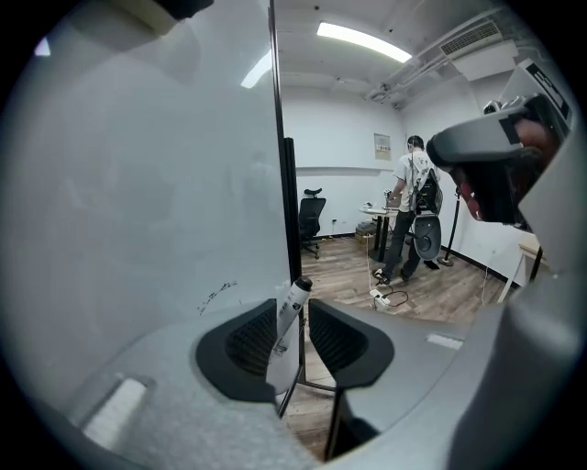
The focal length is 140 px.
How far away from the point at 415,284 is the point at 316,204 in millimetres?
1972

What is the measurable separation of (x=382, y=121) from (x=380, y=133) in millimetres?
313

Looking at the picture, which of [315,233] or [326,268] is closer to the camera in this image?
[326,268]

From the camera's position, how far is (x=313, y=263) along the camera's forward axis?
80.90 inches

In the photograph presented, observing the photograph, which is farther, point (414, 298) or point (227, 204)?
point (414, 298)

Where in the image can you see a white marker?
(291, 317)

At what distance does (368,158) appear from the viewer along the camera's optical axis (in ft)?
8.098

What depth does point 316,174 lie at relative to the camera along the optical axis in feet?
8.192

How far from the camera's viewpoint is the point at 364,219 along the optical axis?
288.9cm

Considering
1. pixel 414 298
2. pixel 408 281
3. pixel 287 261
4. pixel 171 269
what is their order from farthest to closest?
pixel 408 281 → pixel 414 298 → pixel 287 261 → pixel 171 269

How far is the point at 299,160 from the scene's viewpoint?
2.372 meters

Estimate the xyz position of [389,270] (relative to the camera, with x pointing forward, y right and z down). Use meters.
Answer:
(1.508, 1.207, 0.467)

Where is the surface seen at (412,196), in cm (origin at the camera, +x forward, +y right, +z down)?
(124.6, 133.5, -41.1)

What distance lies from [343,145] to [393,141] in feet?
4.398

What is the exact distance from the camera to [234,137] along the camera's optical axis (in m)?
0.120

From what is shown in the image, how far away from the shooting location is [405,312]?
110.4 cm

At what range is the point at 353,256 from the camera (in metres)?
2.197

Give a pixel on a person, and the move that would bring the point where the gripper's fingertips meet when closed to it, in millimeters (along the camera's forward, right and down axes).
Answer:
(408, 218), offset (1222, 1331, -232)

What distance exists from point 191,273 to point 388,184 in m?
3.597
